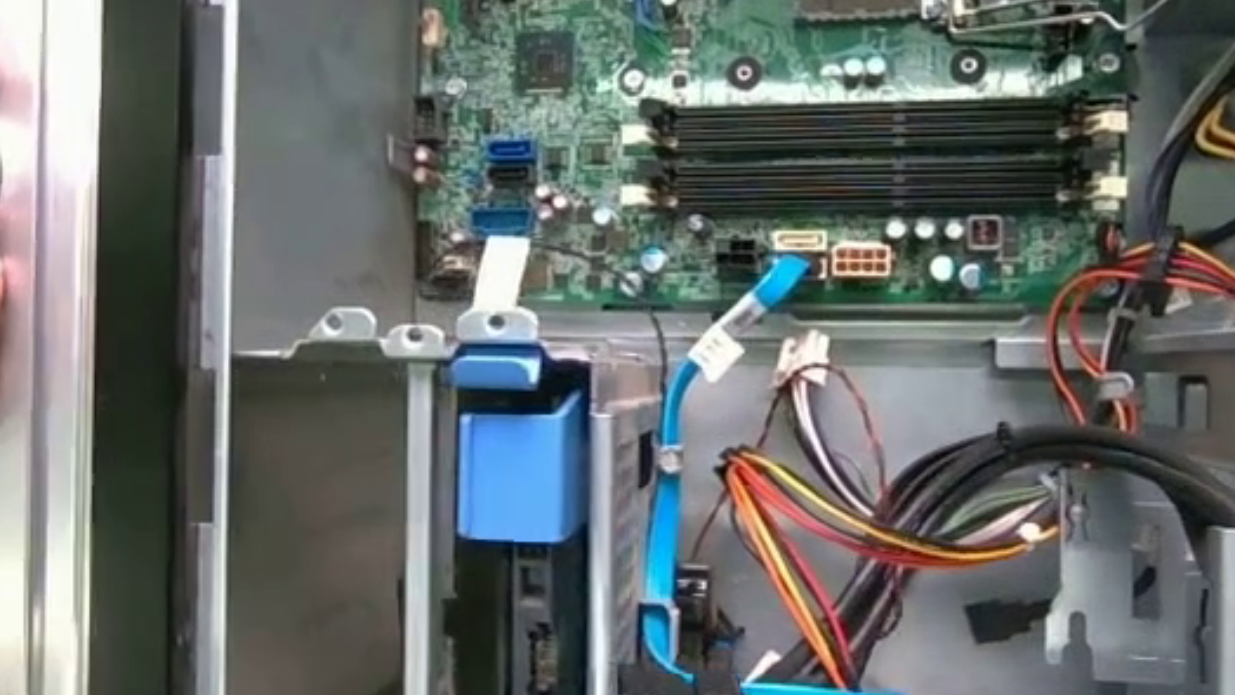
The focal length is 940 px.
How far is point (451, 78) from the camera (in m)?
0.346
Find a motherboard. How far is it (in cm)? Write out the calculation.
Position in the image: (717, 45)
Opposite edges: (420, 38), (1125, 38)
Apparent span = 1125 - 420 = 705 px
True span ≈ 24.5 cm
Distance from the camera = focal length · true span / apparent span = 940 · 24.5 / 705 = 32.7 cm
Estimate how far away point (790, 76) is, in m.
0.327
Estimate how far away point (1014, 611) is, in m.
0.321
